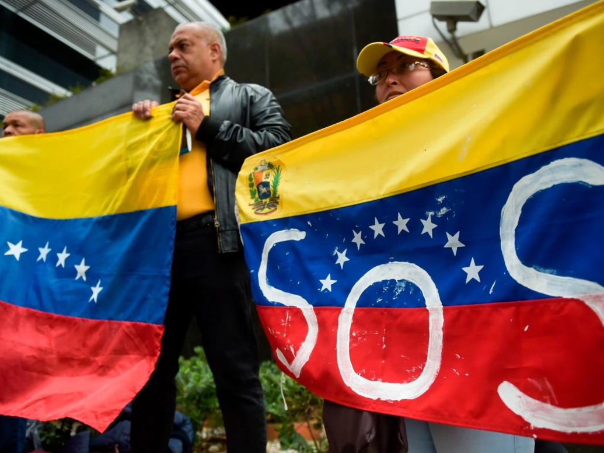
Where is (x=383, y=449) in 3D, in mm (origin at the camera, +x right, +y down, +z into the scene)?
(235, 641, 1536)

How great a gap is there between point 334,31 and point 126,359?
4.51m

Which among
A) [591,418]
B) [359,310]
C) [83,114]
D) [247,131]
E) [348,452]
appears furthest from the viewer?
[83,114]

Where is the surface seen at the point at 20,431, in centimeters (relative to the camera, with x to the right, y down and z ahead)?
(-134, 97, 252)

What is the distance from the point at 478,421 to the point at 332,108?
448 cm

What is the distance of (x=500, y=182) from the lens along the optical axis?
1543 mm

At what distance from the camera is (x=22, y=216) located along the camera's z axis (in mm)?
2818

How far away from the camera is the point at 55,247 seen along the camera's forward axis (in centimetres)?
265

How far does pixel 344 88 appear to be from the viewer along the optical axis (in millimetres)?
5511

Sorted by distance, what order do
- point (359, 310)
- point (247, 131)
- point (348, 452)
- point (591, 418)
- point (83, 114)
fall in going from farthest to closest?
point (83, 114) > point (247, 131) > point (359, 310) > point (348, 452) > point (591, 418)

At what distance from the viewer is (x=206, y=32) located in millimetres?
2626

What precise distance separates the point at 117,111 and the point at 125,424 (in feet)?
17.0

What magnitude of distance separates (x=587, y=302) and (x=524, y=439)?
487 millimetres

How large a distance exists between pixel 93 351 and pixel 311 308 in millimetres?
1043

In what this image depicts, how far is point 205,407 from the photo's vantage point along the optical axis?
3.58m

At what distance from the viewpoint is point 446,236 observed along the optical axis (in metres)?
1.64

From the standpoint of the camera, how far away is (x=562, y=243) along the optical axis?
1398 mm

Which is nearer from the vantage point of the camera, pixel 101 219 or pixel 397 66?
pixel 397 66

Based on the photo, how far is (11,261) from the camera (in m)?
2.72

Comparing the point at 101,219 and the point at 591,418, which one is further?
the point at 101,219

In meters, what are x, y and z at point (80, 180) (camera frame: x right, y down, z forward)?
(-1.13, -0.24, 2.73)

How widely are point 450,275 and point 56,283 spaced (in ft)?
6.20
